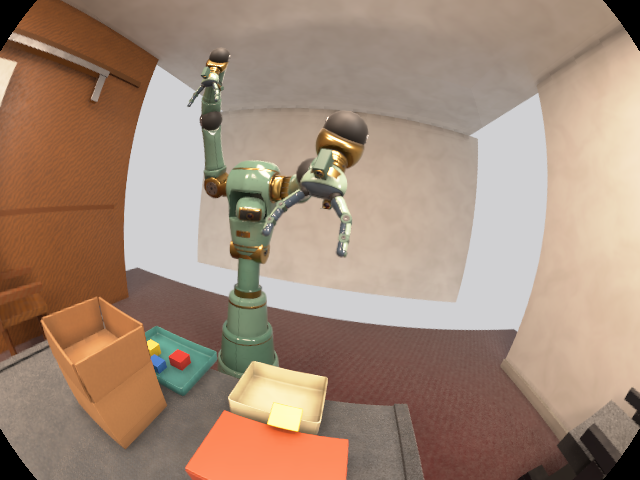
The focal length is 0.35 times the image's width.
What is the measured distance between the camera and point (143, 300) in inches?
78.15

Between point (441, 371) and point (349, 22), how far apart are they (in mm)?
3141

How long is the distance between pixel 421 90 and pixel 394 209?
1.797 m

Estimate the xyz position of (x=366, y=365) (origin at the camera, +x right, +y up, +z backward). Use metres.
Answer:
(0.395, -1.065, -1.667)

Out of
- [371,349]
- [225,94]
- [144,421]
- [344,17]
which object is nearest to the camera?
[144,421]

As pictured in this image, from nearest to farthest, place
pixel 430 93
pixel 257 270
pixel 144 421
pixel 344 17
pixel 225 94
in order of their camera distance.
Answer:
pixel 144 421, pixel 257 270, pixel 344 17, pixel 430 93, pixel 225 94

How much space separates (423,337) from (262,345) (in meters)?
2.024

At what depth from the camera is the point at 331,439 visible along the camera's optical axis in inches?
12.07

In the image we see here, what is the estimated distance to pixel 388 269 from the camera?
133.92 inches

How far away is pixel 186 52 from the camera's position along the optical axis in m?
1.561

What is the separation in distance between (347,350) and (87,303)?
1969 millimetres

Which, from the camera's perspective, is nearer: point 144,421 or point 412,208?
point 144,421

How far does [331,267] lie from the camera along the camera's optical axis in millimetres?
3514

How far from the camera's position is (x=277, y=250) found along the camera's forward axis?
11.794 ft

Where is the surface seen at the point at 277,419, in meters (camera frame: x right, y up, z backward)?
(-0.080, -0.337, -0.321)

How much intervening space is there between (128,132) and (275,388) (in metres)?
2.721

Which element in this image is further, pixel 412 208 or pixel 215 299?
pixel 412 208

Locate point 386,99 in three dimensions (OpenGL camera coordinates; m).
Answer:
(0.919, 1.941, -2.577)

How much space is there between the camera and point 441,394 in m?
1.255

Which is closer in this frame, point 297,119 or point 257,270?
point 257,270

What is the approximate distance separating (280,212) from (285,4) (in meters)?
2.033

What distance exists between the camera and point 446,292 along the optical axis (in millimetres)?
3315

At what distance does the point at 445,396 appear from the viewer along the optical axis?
4.022 feet
